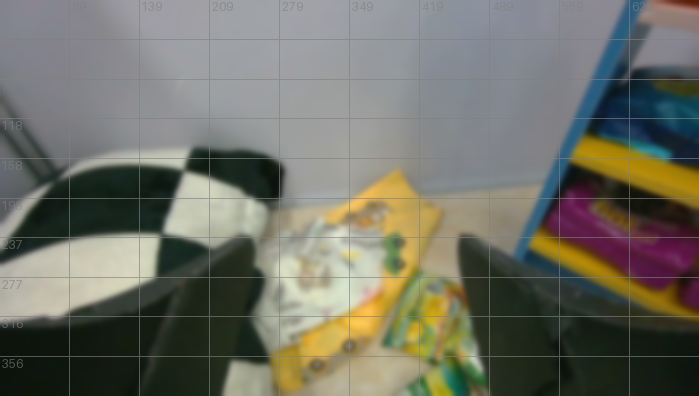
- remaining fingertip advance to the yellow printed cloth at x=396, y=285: 167 mm
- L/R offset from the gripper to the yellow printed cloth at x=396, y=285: right 63 mm
